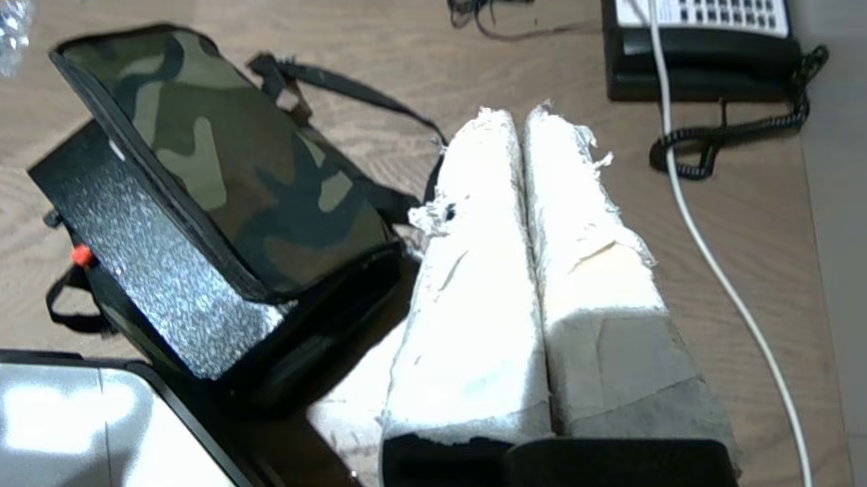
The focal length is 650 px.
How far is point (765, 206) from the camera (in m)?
0.703
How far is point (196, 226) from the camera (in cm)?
48.1
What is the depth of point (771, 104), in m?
0.731
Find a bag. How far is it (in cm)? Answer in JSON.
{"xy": [227, 220], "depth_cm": 49.8}
